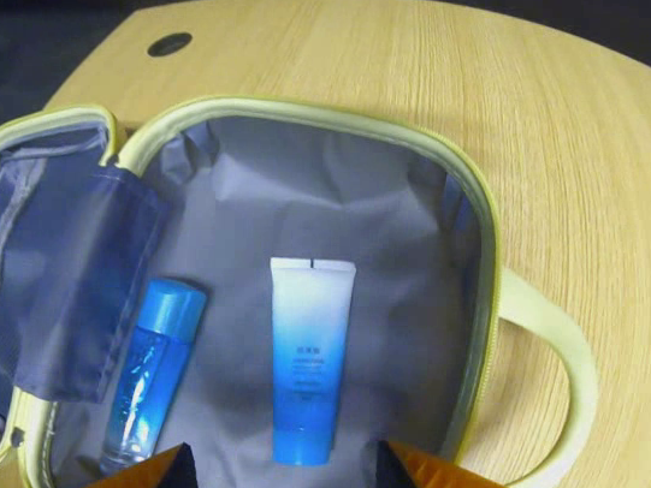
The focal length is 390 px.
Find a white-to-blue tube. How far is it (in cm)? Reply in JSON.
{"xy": [308, 356], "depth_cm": 20.0}
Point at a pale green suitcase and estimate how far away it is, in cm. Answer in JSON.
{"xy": [492, 242], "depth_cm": 15.3}
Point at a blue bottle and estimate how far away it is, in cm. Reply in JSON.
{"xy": [153, 368], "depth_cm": 21.4}
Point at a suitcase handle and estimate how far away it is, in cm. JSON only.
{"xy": [584, 376], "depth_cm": 12.4}
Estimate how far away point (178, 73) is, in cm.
34.4
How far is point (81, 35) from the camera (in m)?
0.379
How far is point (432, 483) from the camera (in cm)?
10.5
